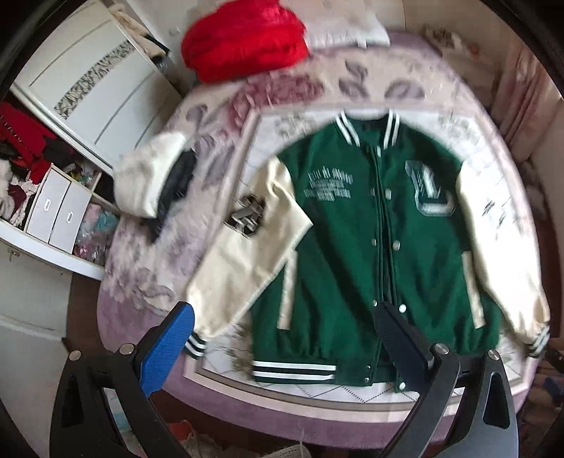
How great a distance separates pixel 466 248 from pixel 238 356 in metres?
0.514

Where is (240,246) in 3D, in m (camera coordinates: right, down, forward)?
(-0.096, 0.020, 0.486)

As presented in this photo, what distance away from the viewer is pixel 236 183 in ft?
1.854

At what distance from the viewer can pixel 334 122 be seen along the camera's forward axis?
511 millimetres

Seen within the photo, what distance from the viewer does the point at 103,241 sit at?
44.80 inches

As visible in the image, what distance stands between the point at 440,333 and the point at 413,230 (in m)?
0.201

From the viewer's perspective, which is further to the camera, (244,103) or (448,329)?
(244,103)

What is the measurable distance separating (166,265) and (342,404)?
0.548m

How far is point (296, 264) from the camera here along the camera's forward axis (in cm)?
42.5

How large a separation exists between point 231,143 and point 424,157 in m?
0.565

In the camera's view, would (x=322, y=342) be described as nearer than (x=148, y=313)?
Yes

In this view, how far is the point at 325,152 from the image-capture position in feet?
1.611

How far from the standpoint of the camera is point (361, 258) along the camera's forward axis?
0.381 meters

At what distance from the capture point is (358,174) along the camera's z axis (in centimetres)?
44.7

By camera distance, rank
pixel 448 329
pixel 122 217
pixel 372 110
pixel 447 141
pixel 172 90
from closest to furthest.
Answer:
pixel 448 329, pixel 447 141, pixel 372 110, pixel 122 217, pixel 172 90

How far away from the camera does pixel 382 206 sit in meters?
0.403

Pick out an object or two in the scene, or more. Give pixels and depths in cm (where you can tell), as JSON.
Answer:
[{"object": "pillow", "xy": [349, 33]}, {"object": "open wardrobe", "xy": [59, 197]}, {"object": "bed", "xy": [219, 116], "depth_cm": 74.6}, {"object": "green varsity jacket", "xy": [355, 225], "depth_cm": 40.7}]

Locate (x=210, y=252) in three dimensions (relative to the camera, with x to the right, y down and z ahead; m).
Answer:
(-0.172, 0.035, 0.498)
